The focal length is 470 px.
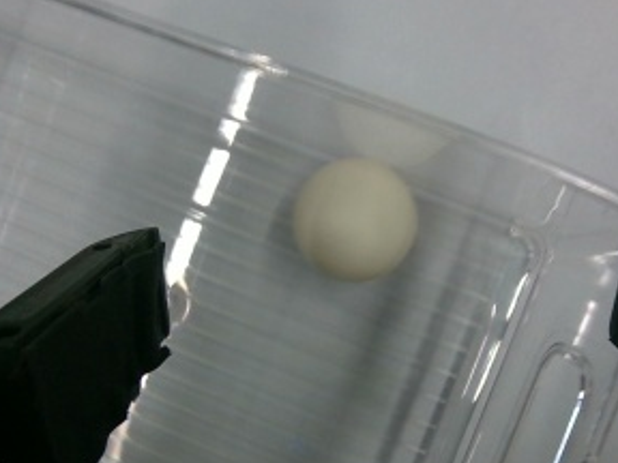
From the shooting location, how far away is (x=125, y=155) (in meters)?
0.190

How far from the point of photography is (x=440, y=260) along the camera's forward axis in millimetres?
173

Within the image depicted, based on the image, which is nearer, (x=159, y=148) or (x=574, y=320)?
(x=574, y=320)

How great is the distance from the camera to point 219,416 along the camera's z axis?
18.4 cm

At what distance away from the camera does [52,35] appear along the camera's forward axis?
19.5 centimetres

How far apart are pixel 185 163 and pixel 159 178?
1.2cm

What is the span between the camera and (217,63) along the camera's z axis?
0.186 m

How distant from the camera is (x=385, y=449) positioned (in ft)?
0.573

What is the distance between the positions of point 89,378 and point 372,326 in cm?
12.0

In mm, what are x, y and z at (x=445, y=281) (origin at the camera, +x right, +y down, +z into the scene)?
(51, 19, 172)

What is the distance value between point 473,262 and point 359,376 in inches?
2.40

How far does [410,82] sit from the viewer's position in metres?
0.175

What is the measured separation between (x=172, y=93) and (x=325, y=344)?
0.115m

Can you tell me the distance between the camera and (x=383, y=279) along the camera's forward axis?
175 mm

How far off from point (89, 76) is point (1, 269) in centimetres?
8.6

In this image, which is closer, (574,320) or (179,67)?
(574,320)

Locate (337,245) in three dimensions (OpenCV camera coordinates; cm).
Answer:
(1.1, 0.5, 16.6)

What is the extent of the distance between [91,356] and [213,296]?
0.371 feet

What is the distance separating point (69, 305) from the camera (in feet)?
0.224

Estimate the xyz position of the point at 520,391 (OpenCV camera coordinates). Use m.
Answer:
(0.080, 0.060, 0.169)
